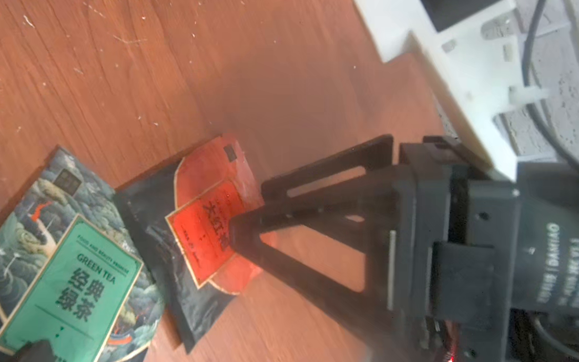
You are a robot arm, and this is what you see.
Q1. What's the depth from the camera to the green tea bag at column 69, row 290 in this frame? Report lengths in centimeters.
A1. Around 13.0 cm.

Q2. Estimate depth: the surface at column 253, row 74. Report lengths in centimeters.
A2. Around 24.2 cm.

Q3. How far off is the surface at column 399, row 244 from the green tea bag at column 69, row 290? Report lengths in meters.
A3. Around 0.128 m.

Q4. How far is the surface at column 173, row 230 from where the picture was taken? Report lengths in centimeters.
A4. Around 16.7 cm.

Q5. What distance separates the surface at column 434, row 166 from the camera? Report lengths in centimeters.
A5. Around 14.8 cm.

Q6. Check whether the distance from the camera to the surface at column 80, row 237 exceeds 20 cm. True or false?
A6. False.

